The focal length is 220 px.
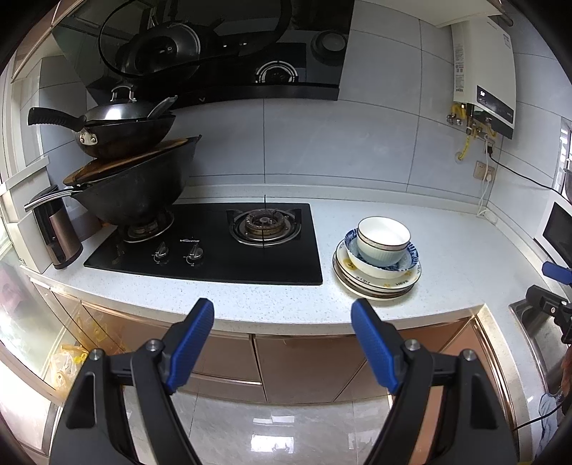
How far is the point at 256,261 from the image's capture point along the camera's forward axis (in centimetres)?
50.8

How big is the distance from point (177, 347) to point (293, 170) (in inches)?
30.39

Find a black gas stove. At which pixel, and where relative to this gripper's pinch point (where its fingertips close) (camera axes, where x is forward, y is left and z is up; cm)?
(215, 243), offset (43.5, 18.1, 2.6)

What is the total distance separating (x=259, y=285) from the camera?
1.475 ft

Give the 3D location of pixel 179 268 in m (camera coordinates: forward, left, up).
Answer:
(0.478, 0.246, -0.067)

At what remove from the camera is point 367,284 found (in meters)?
0.39

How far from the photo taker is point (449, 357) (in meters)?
0.06

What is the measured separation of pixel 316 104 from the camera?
2.101 feet

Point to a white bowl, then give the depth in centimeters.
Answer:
[383, 240], 40.1 centimeters

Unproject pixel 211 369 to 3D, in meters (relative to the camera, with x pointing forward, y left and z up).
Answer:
(0.554, 0.215, -0.387)

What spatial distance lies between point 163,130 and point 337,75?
522 mm

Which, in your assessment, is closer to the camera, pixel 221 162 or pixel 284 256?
pixel 284 256

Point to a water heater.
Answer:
(483, 68)

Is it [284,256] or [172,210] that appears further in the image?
[172,210]

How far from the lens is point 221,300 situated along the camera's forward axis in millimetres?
412

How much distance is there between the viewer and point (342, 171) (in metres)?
0.78

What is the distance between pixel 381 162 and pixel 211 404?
133.2cm

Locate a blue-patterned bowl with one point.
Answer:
(411, 258)

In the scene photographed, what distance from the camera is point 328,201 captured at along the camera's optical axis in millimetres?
805

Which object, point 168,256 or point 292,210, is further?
point 292,210

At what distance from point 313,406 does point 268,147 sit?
115.6 centimetres
